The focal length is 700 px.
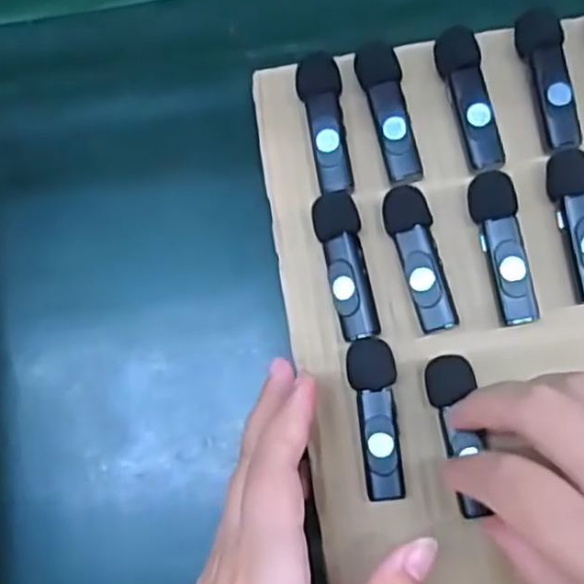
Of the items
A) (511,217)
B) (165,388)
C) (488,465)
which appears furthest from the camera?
(165,388)

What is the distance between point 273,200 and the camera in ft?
1.04

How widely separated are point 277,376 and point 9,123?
0.19 m

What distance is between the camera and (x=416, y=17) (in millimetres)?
356

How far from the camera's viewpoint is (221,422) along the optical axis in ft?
1.06

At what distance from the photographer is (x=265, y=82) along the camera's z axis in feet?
1.08

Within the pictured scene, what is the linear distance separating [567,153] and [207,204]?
0.16 m

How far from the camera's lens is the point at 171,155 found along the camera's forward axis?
34.6 cm

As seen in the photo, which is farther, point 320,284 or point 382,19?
point 382,19

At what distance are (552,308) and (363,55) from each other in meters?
0.14

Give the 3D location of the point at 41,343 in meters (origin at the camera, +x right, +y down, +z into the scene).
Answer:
(-0.122, 0.025, 0.336)

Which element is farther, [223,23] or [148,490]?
[223,23]

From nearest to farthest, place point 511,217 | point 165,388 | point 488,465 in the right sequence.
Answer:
1. point 488,465
2. point 511,217
3. point 165,388

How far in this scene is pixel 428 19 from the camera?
354 mm

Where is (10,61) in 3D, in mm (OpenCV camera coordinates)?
(-148, -121, 370)

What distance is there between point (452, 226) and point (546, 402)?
0.346ft

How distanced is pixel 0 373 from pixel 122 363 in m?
0.06

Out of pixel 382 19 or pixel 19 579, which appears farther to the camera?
pixel 382 19

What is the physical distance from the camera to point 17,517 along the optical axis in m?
0.32

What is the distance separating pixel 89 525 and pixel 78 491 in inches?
0.65

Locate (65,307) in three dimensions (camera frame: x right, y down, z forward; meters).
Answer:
(-0.111, 0.007, 0.339)

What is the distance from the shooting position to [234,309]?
33.6 centimetres

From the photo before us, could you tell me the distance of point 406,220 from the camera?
0.990 feet
